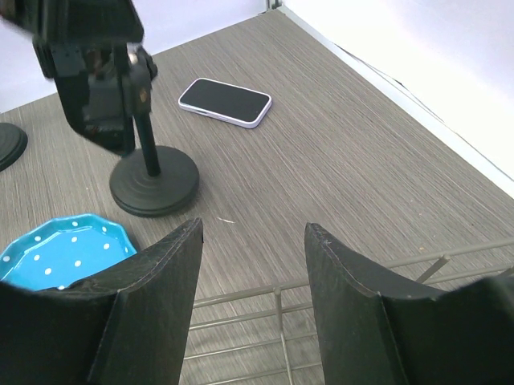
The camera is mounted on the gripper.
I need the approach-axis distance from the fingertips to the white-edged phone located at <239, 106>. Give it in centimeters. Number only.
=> 35.7
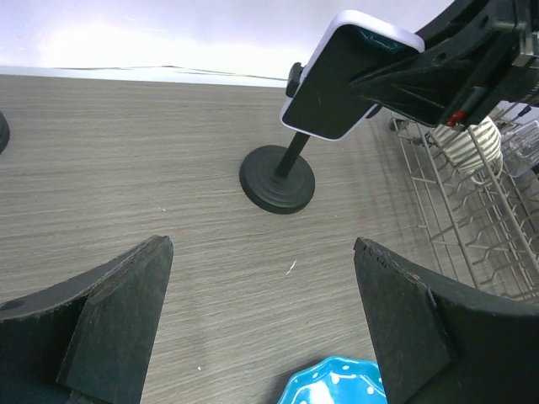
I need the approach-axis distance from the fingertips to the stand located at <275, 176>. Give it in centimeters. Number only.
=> 24.3
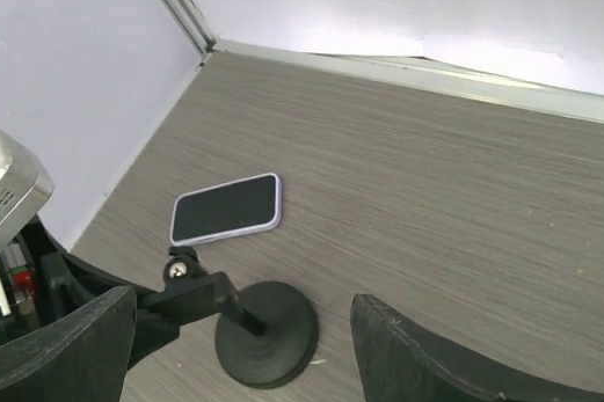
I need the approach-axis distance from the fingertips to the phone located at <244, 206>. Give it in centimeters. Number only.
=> 31.1
